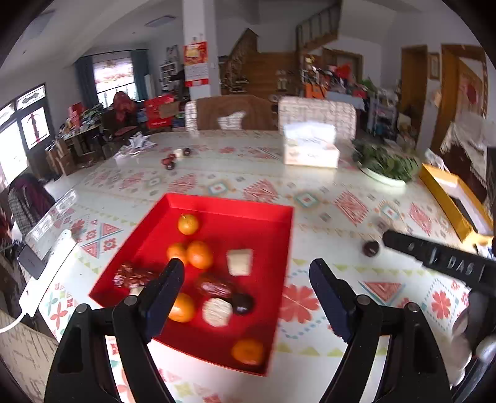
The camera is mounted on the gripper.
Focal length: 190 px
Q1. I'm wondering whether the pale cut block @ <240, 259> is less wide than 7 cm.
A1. yes

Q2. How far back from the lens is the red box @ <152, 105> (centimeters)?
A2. 225.8 cm

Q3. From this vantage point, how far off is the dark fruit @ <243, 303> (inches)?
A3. 7.4 in

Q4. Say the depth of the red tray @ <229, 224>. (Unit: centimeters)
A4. 31.3 cm

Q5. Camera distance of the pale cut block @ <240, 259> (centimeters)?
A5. 22.3 cm

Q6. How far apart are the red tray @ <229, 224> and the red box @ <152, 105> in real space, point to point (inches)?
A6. 111.9 in

